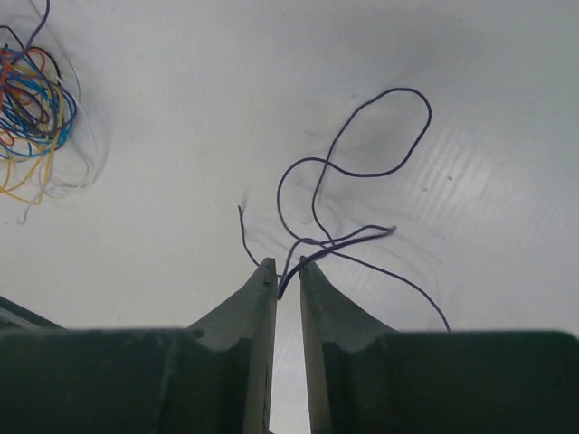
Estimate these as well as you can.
What's the depth of the point at 83,73 in this frame?
Around 275 millimeters
Depth reading at the point at 521,16?
Around 194 millimeters
Is the point at 456,142 less than 400 millimeters from the camera?
Yep
From this vantage point, how far off is the point at 257,140?
Around 253 millimeters
How far is the point at 83,73 to the point at 521,16?
Around 302 millimeters
Let me check the distance from the point at 257,140 to the point at 475,183.
Around 148 millimeters
From the camera, how far is the point at 210,111?
Around 256 millimeters
Work out which of the point at 475,183 and the point at 507,412 is closer to the camera.
The point at 507,412
